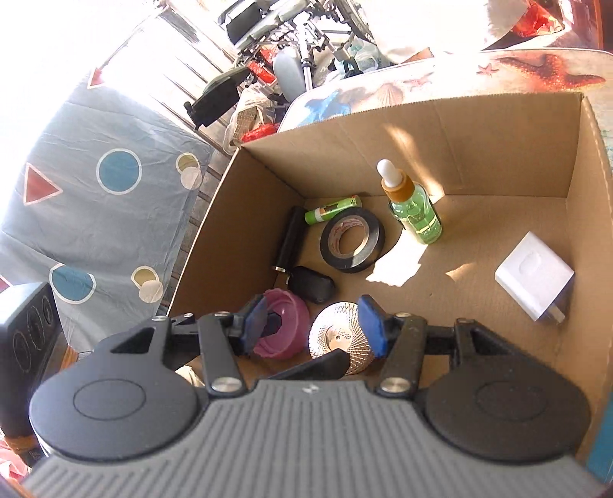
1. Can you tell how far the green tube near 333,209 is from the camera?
12.3 inches or so.
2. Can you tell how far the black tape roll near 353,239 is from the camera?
11.5 inches or so.
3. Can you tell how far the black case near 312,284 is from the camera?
11.6 inches or so.
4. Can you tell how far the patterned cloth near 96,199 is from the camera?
39.3 inches or so.
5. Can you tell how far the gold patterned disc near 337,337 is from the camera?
8.2 inches or so.
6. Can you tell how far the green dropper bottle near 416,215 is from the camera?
8.3 inches or so.
